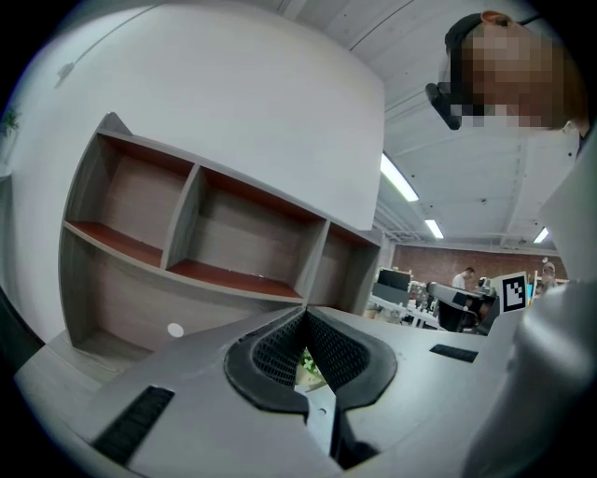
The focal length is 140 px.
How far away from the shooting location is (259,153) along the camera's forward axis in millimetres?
388

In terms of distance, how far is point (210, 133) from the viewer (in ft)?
1.029

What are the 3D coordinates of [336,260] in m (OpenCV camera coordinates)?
(0.130, 0.088, 0.531)

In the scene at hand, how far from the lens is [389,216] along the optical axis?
3.473 meters

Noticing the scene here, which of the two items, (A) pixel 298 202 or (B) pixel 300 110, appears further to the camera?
(B) pixel 300 110

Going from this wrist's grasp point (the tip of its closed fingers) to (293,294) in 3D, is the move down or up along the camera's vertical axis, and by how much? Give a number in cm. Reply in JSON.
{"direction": "down", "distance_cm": 8.8}

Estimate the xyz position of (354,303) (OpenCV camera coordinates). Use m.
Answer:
(0.191, 0.246, 0.481)

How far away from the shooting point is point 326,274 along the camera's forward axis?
1.681ft

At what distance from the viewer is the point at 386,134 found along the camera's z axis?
4.714ft

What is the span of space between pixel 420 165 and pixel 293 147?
2.348 meters

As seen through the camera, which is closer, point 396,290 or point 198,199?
point 198,199

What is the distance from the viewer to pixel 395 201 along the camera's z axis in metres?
2.869

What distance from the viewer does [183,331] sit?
0.959 feet

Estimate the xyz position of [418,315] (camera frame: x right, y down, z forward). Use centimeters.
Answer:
(167.7, 111.9, 155.3)

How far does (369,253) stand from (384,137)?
1923mm

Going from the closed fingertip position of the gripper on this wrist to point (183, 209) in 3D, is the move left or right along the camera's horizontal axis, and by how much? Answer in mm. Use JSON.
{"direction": "left", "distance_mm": 227}

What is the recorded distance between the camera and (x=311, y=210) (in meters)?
0.331

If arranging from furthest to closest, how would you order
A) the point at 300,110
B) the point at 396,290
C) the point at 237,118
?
the point at 396,290 → the point at 300,110 → the point at 237,118

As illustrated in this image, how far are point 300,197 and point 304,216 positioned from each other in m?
0.112

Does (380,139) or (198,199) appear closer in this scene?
(198,199)

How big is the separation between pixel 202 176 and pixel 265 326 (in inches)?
12.23

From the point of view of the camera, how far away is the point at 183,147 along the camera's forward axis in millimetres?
283

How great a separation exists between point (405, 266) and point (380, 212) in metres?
2.424

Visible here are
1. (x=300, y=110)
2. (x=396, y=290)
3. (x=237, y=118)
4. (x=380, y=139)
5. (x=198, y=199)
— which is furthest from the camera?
(x=396, y=290)

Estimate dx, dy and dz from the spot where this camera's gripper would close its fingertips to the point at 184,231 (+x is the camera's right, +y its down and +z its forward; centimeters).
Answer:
(-25.7, -6.8, 13.6)

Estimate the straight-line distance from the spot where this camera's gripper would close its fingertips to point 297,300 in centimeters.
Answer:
22.9

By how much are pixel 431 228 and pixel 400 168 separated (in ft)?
6.115
